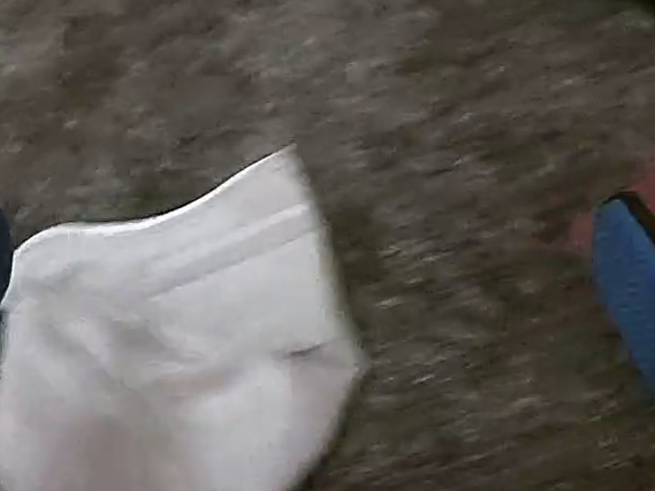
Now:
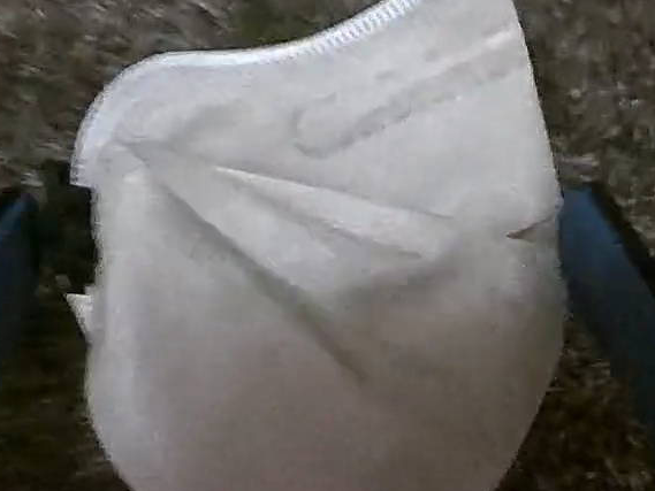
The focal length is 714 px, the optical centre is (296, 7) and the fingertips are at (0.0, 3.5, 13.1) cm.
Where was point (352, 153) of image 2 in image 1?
[176, 295]
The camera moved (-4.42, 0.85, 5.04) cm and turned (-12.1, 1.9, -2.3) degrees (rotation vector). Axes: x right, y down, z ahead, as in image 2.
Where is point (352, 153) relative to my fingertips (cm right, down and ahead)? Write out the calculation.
In image 1: (176, 295)
Lens distortion: significant, but it mostly cancels in the depth
With the camera's turn undone = (176, 295) rotated by (12.1, -1.9, 2.3) degrees = (151, 127)
Disparity in x = 151 - 352 = -201 px
Pixels from centre = 151 - 296 = -145 px
Depth = (focal length * move right - pixels from centre * move ahead) / disparity = (714 * (-4.42) - (-145) * 5.04) / (-201) = (-3155.88 - (-730.8)) / (-201) = -2425.08 / (-201) = 12.1 cm
Right of the camera = (x - centre x) * depth / focal length = (352 - 296) * 12.1 / 714 = 0.9 cm
Down from the camera = (y - centre y) * depth / focal length = (153 - 7) * 12.1 / 714 = 2.5 cm
From the fingertips = (right, down, depth) - fingertips = (0.9, 2.5, 12.1) - (0.0, 3.5, 13.1) = (0.9, -1.0, -1.0) cm
Between the fingers? maybe
